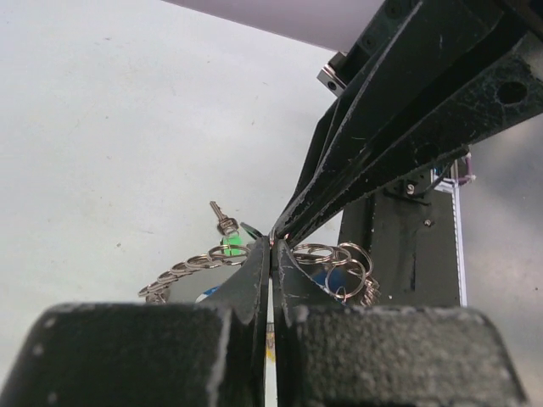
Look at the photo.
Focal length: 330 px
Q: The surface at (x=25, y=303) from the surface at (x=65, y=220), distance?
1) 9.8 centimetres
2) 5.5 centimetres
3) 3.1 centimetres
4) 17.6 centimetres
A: 1
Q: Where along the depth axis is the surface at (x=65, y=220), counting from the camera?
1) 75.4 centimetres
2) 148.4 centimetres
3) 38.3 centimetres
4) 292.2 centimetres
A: 3
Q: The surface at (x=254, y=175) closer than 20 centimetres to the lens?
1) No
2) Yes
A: 1
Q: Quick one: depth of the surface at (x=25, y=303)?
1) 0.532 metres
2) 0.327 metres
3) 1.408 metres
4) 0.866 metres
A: 2
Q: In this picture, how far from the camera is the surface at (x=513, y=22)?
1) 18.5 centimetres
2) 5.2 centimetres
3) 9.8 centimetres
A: 3
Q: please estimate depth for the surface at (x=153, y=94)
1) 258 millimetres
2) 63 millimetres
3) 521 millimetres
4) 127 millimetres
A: 3
